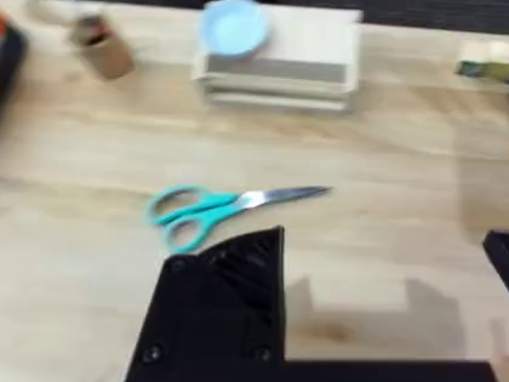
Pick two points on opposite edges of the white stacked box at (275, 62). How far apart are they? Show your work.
Actual size: about 11.7 cm
Endpoints: (273, 105), (280, 6)
Apparent size = sqrt((280 - 273)^2 + (105 - 6)^2) = 99 px
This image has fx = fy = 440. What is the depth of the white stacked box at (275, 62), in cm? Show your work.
Depth = focal length * actual size / apparent size = 440 * 11.7 / 99 = 52.0 cm
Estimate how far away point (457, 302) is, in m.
0.466
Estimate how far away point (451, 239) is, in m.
0.488
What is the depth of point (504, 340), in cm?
45.3
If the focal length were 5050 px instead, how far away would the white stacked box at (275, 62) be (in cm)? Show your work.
Depth = focal length * actual size / apparent size = 5050 * 11.7 / 99 = 596.8 cm
